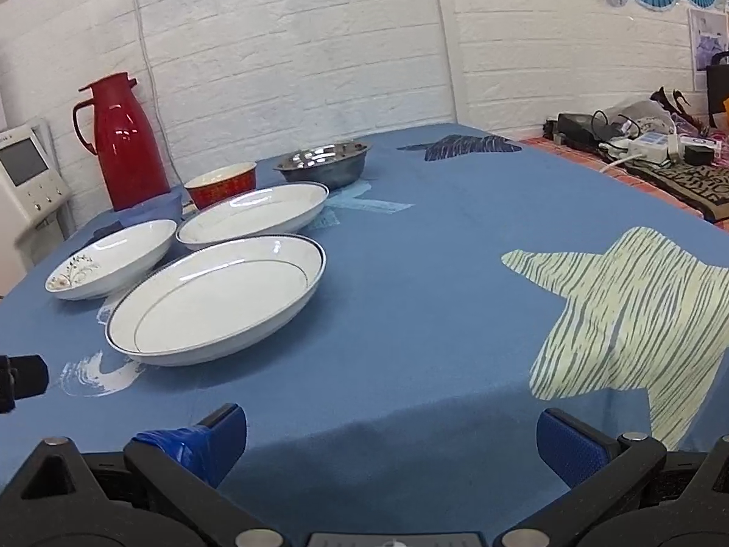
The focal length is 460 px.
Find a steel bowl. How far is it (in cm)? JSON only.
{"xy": [334, 165], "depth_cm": 57.9}
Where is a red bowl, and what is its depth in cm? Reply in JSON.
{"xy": [225, 182], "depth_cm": 56.7}
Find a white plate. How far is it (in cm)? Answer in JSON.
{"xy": [229, 295], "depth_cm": 35.0}
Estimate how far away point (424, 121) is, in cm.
103.7
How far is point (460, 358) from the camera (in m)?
0.26
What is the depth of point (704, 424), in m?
0.27
